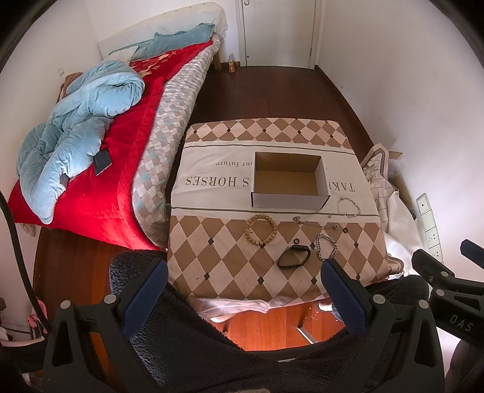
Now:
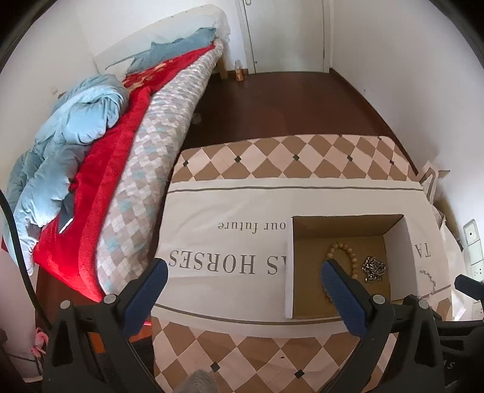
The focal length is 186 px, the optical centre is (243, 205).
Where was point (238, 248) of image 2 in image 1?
[227, 174]
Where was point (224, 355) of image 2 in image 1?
[217, 232]
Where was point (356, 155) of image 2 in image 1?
[304, 130]
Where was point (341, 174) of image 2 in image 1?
[291, 140]
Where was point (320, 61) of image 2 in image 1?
[306, 58]
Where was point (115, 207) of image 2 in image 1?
[146, 155]
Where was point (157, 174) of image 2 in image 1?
[174, 138]
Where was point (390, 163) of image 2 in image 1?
[329, 136]
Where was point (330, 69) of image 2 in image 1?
[315, 65]
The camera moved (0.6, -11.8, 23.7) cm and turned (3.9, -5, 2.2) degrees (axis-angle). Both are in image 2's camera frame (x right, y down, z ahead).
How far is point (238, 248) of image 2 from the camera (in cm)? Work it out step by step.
Match in image 1: (227, 174)
Lens distortion: small
With the camera's turn undone = (227, 174) rotated by (-3.9, 5, -2.2) degrees = (242, 187)
Disparity in y = 187 - 248 = -61 px
Pixels from centre = 187 - 205 = -18 px
Depth = (focal length * move down - pixels from centre * move ahead) / disparity = (186 * (-11.8) - (-18) * 23.7) / (-61) = (-2194.8 - (-426.6)) / (-61) = -1768.2 / (-61) = 29.0 cm
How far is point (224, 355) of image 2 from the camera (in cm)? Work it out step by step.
Match in image 1: (217, 232)
Lens distortion: too large to triangulate
Estimated depth ≈ 19.8 cm
